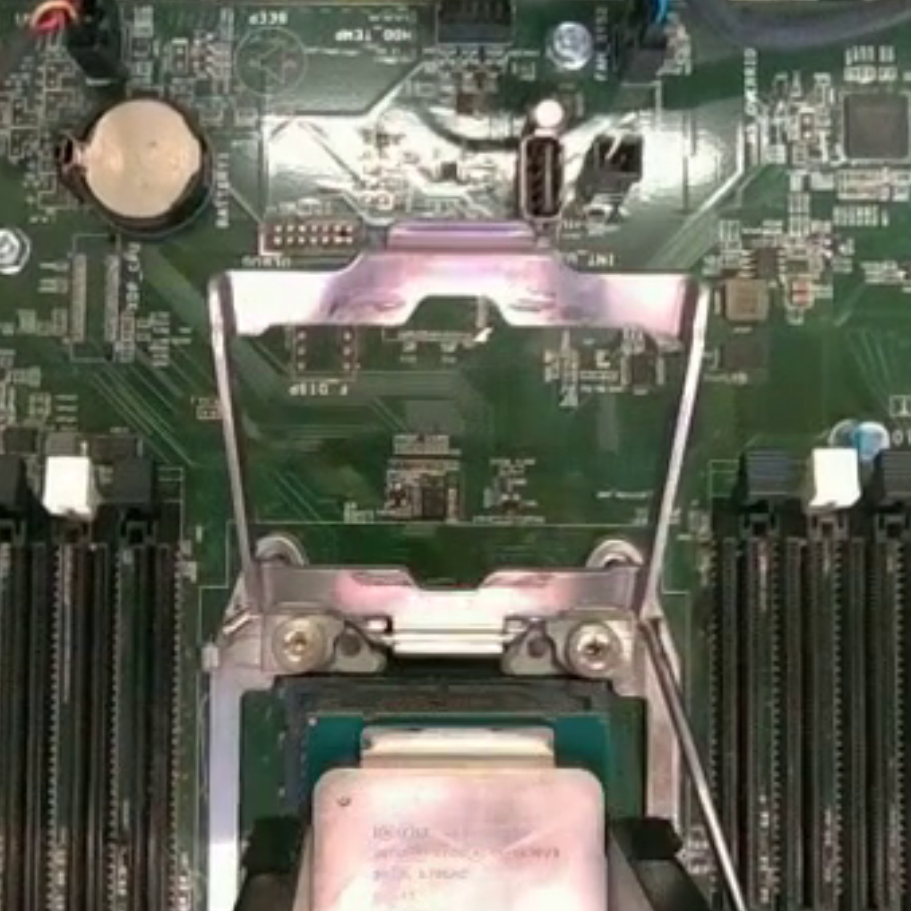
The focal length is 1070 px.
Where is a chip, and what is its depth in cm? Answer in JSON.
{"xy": [874, 116], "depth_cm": 17.8}
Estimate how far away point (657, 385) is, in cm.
17.6
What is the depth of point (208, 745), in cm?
17.2
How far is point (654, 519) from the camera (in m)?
0.176
